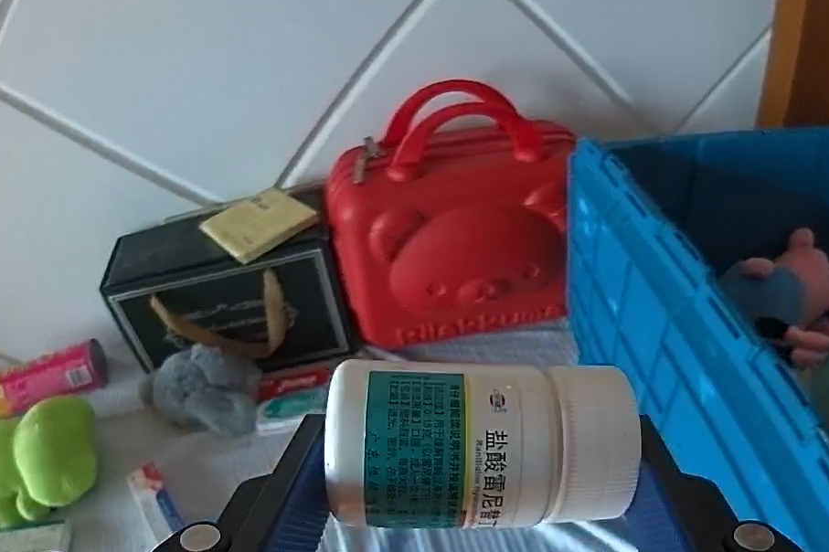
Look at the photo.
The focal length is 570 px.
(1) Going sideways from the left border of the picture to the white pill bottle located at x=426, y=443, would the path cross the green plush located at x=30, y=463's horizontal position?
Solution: yes
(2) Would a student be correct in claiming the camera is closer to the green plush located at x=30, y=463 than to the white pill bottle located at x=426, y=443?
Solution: no
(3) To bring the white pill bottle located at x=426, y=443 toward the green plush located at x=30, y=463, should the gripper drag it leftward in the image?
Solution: yes
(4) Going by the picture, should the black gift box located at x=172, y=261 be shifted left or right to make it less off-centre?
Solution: right
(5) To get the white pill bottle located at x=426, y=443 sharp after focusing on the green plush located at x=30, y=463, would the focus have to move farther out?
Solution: no
